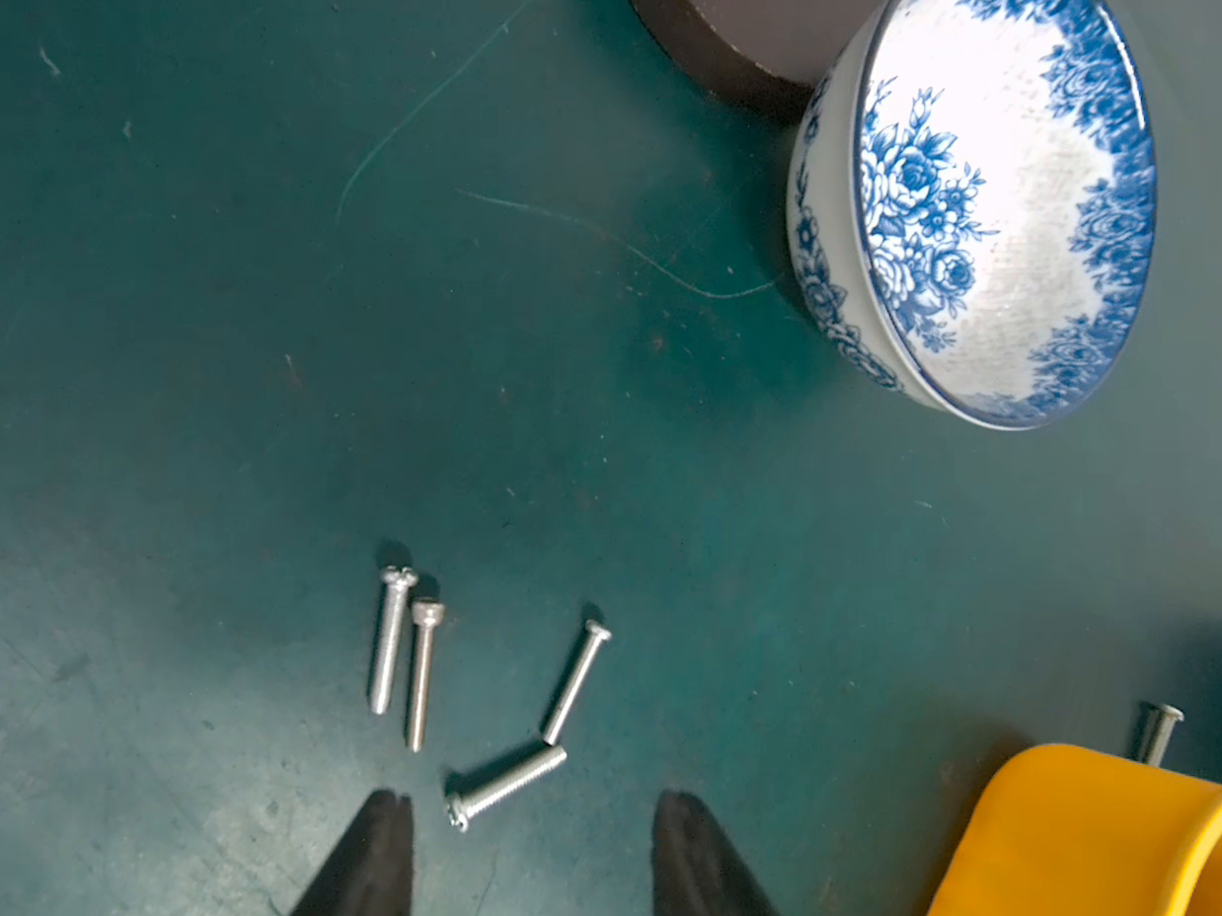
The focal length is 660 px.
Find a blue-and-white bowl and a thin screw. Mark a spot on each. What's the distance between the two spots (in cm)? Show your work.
Blue-and-white bowl: at (970, 166), depth ≈ 21.1 cm
Thin screw: at (463, 803), depth ≈ 16.6 cm
Difference in the image plane ≈ 23.0 cm
Depth difference = 21.1 − 16.6 = 4.5 cm
Total distance = √(difference in the image plane² + depth difference²) = √(23.0² + 4.5²) = 23.4 cm
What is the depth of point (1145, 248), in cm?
18.9
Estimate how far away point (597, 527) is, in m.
0.186
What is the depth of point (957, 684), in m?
0.238
